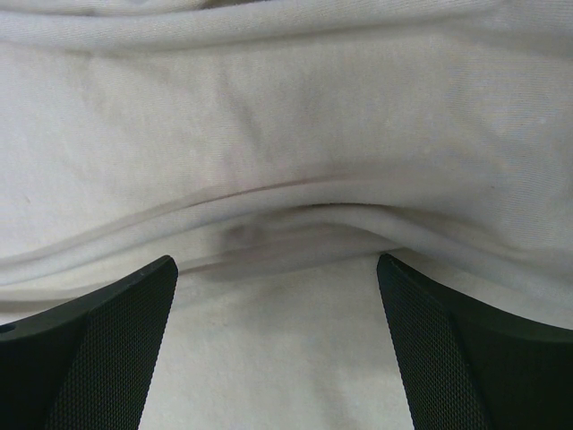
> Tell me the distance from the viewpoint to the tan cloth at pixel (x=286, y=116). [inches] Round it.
About 6 inches from the camera.
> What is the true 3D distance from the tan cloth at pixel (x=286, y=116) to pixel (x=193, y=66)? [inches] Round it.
Estimated: 2 inches.
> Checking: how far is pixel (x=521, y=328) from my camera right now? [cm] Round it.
About 7 centimetres.
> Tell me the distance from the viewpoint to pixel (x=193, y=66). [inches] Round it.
The depth is 6 inches.
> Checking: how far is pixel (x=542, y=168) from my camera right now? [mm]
126 millimetres or so.
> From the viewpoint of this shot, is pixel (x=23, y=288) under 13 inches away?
yes
